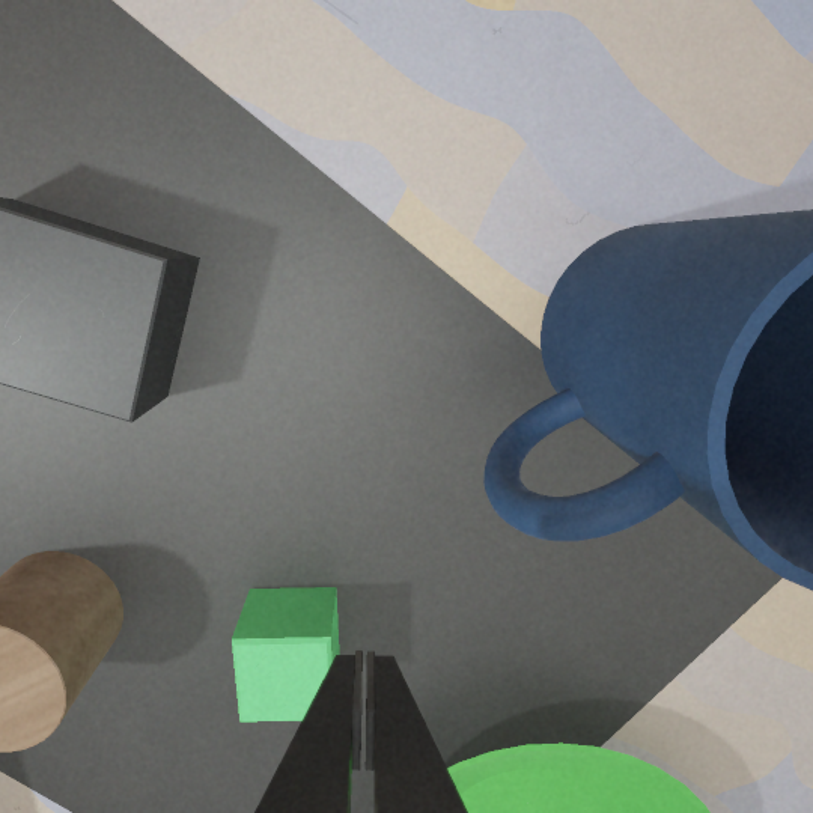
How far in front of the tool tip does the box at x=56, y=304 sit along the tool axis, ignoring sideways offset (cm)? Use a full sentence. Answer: Ignoring sideways offset, the box at x=56, y=304 is ahead of the fingertips along the approach axis by 8.4 centimeters.
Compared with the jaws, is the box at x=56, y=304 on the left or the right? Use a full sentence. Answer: To grasp the box at x=56, y=304, the jaws have to slide left.
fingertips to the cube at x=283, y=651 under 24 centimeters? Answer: yes
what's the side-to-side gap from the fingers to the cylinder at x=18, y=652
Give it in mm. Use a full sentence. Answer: Relative to the jaws, the side-to-side position of the cylinder at x=18, y=652 is 108 millimeters to the left.
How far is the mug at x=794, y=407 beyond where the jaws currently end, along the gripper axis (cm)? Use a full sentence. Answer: Depth-wise, along the approach, the mug at x=794, y=407 lies in front of the fingers by 8.0 centimeters.
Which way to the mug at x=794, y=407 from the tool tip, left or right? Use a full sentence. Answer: The side of the gripper that the mug at x=794, y=407 is on is the right.
